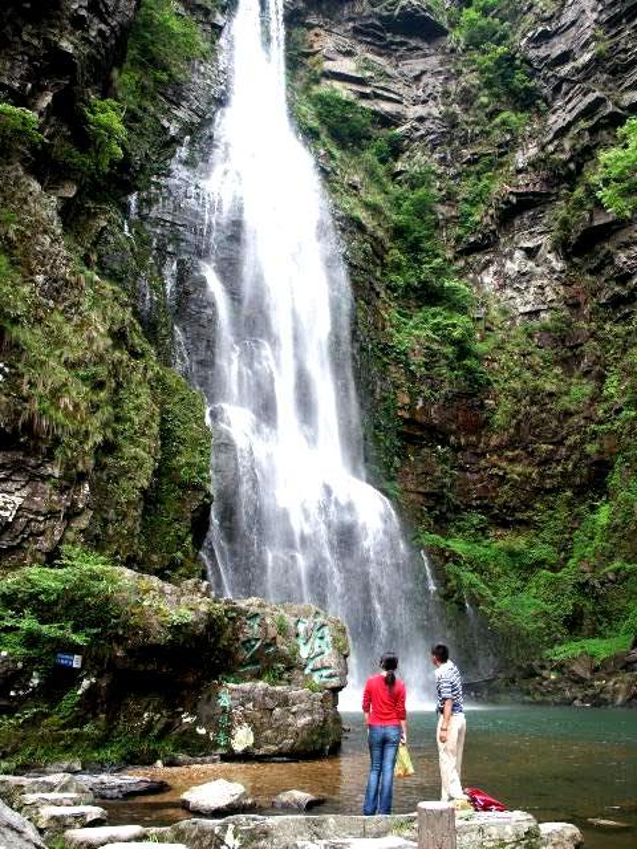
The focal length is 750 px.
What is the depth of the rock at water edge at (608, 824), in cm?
562.5
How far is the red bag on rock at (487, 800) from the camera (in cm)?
541.8
